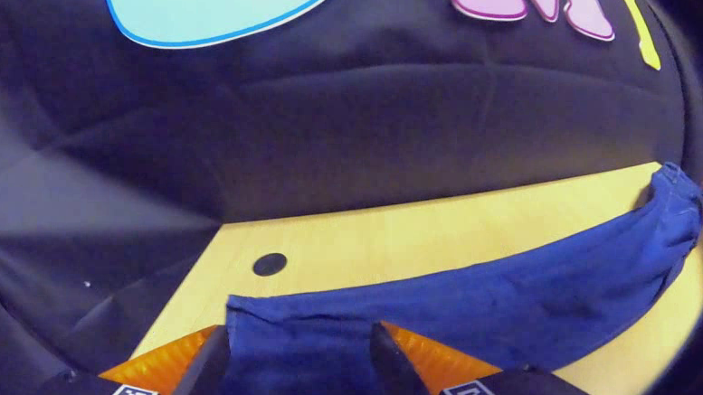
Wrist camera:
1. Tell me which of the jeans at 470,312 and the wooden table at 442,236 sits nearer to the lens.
the jeans
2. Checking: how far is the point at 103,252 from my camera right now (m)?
about 0.363 metres
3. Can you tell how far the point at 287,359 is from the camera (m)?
about 0.229 metres
